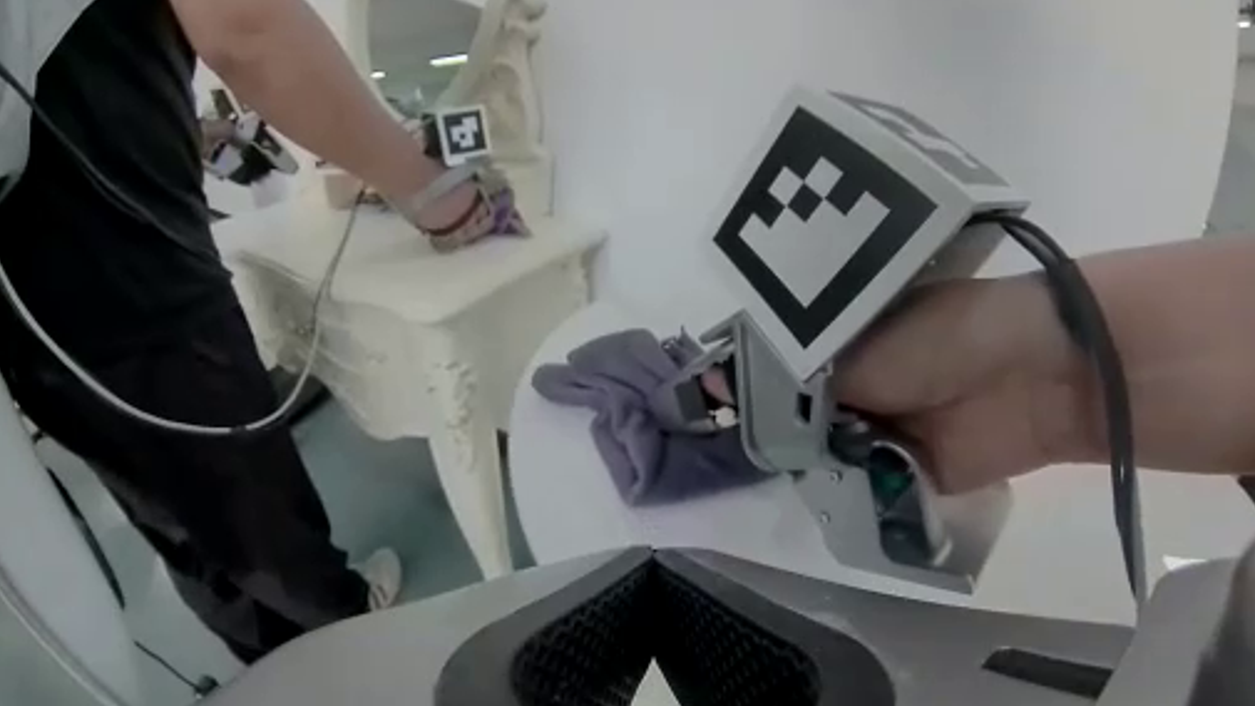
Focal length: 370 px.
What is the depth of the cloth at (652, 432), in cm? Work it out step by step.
Actual span ≈ 11.4 cm
Opposite edges: (589, 340), (696, 496)
Apparent span = sqrt((696 - 589)^2 + (496 - 340)^2) = 189 px
Depth = focal length * actual span / apparent span = 370 * 11.4 / 189 = 22.3 cm
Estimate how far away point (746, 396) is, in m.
0.133
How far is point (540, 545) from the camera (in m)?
0.159
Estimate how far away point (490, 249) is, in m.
0.495
